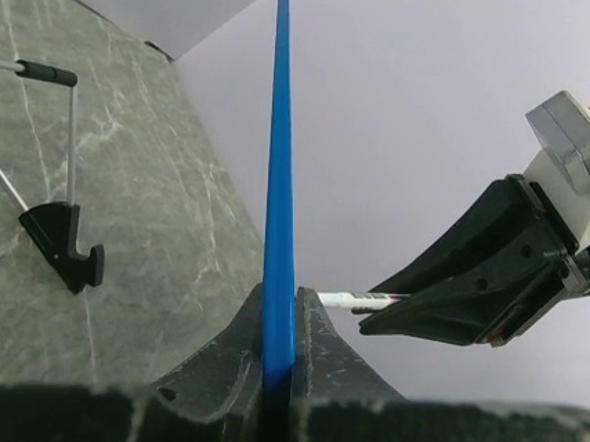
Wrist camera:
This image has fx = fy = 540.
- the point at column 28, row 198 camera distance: 426 mm
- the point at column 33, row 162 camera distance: 455 mm
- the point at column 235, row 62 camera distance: 892 mm
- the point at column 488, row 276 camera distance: 303 mm
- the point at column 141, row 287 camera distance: 490 mm
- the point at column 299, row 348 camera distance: 97 mm
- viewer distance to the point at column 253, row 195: 863 mm
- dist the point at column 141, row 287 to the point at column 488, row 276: 312 mm
